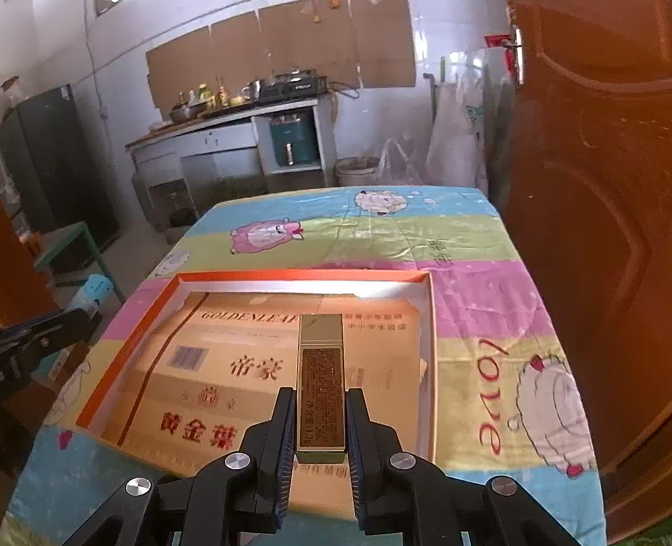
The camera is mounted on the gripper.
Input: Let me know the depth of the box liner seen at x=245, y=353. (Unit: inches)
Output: 11.4
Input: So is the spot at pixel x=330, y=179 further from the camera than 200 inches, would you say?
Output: no
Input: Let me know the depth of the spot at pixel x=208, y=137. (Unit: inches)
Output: 61.7
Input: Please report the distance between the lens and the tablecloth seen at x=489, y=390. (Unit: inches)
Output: 9.2
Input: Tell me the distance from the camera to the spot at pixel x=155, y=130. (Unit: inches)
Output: 65.5
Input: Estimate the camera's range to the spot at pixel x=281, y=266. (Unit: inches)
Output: 16.5
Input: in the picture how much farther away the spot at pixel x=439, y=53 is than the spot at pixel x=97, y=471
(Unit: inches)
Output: 55.0
